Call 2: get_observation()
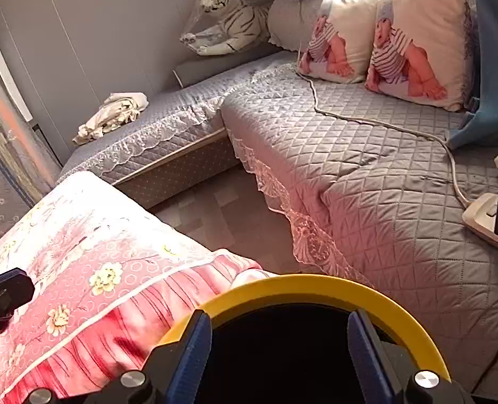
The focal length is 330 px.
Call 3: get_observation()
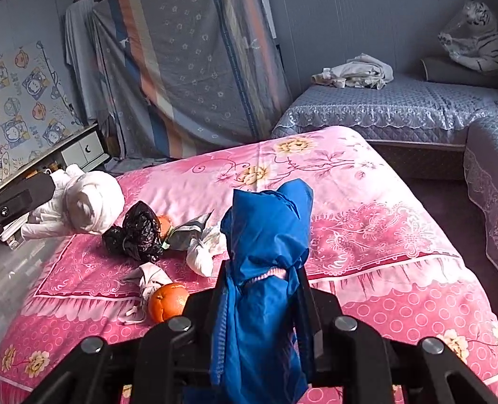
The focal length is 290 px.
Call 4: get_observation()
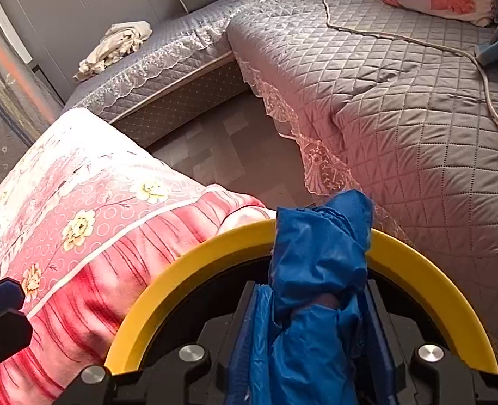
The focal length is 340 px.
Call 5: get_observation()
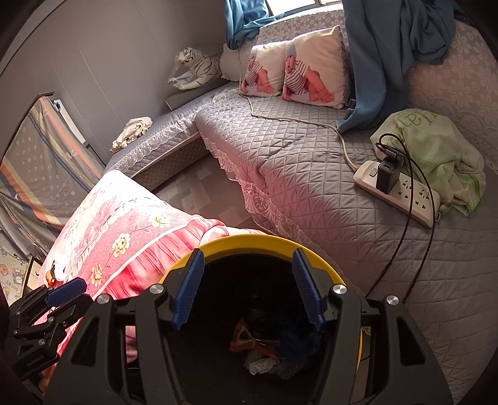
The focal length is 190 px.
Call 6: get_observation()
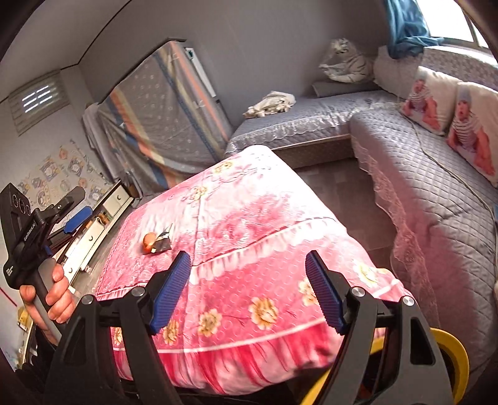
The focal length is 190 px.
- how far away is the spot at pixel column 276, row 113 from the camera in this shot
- 160.3 cm
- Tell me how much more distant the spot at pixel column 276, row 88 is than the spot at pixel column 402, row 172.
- 138.9 cm
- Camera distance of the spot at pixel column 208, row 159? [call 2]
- 160.7 cm
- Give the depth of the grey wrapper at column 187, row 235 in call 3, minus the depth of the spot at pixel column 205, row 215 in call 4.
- 13.3 cm
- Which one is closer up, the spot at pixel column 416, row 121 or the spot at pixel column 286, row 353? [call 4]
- the spot at pixel column 286, row 353
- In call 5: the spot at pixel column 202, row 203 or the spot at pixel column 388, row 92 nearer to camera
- the spot at pixel column 388, row 92
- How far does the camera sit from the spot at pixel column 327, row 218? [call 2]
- 63.0 cm
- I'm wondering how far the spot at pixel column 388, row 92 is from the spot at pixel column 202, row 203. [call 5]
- 117.1 cm
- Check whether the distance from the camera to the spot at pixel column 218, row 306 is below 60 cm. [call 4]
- yes
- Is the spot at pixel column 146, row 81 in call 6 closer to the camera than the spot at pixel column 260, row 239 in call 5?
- no
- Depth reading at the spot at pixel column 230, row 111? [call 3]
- 205.1 cm
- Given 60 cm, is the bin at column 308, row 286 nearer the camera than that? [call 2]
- yes
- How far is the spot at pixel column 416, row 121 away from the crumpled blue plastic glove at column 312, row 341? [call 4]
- 39.3 cm
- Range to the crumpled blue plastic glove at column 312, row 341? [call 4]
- 9.7 cm
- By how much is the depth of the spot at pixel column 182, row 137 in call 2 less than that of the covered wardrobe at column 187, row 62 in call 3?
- 45.1 cm
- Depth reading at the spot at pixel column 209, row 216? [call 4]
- 31.2 cm
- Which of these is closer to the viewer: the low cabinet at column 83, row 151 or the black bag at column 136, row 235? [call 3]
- the black bag
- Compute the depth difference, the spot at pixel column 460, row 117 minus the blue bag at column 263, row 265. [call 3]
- 93.2 cm
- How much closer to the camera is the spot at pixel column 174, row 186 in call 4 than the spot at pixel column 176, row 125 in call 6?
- 151.4 cm
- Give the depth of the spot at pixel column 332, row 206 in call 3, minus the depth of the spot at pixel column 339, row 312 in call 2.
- 18.7 cm
